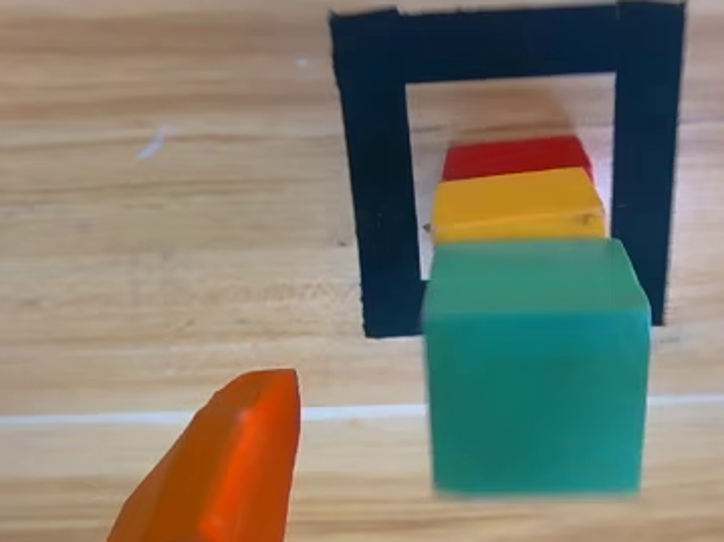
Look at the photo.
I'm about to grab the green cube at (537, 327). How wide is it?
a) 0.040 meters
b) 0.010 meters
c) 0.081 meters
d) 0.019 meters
a)
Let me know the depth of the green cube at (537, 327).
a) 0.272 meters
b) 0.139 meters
b)
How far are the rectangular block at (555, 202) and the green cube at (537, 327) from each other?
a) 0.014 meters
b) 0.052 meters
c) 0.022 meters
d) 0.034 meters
b)
